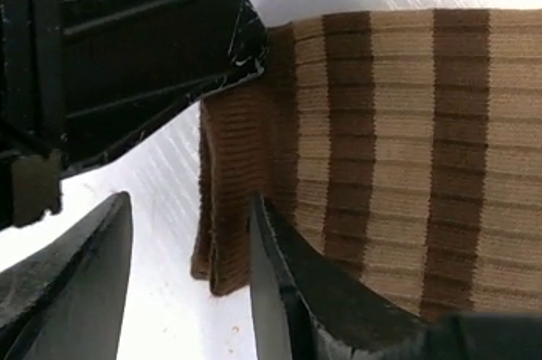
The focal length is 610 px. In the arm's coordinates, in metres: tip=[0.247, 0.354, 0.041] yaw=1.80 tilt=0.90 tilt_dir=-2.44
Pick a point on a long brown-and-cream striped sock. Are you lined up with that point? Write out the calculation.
Long brown-and-cream striped sock: at (485, 160)
Spot straight below the gripper: (219, 199)
Gap right in the image ≈ 0.064 m
Gap up in the image ≈ 0.014 m
Image right, in the arm's axes = (cos(yaw), sin(yaw)) = (cos(1.80), sin(1.80)) = (-0.227, 0.974)
Image up, in the arm's axes = (-sin(yaw), cos(yaw)) = (-0.974, -0.227)
Move = gap right × image right + gap up × image up = 0.064 × (-0.227, 0.974) + 0.014 × (-0.974, -0.227) = (-0.028, 0.059) m
Goal = tip + move = (0.247, 0.354) + (-0.028, 0.059) = (0.219, 0.413) m
Distance to move = √((-0.028)² + 0.059²) = 0.065 m
Lined up (within 0.02 m)? 0.065 ≥ 0.02, so no
